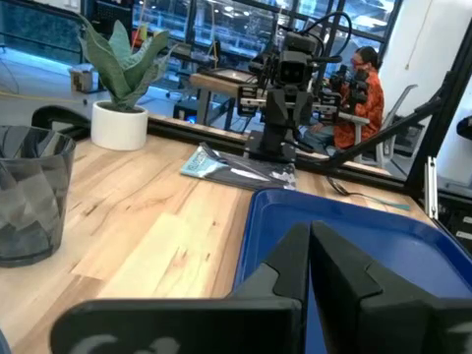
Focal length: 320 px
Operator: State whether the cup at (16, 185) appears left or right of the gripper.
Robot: Left
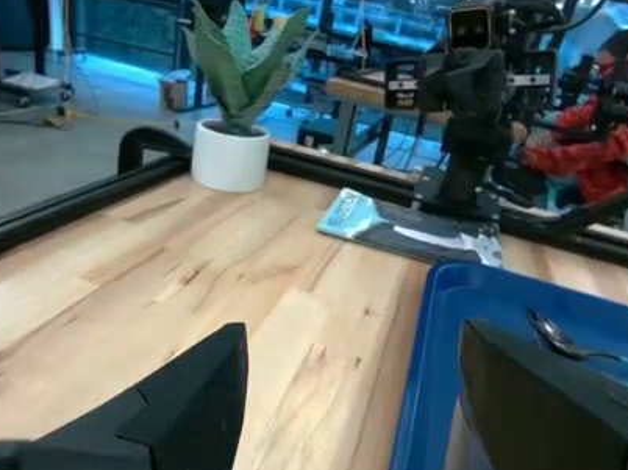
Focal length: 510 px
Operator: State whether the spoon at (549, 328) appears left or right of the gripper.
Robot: Right
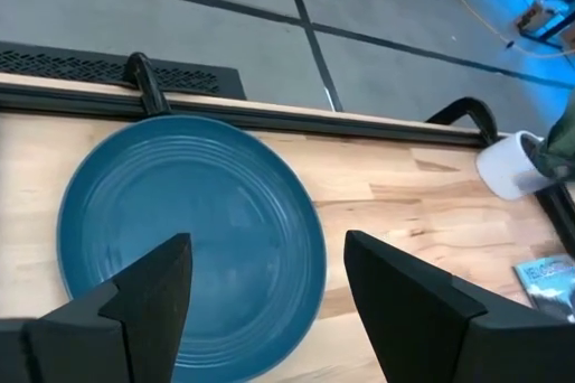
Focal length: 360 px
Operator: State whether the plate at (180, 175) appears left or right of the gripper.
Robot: Left
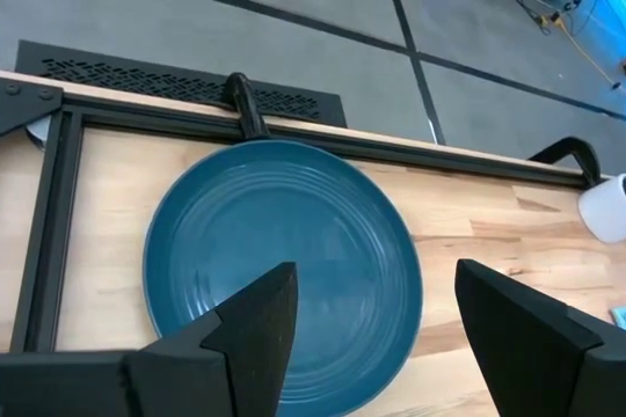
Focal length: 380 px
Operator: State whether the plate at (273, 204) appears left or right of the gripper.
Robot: Left
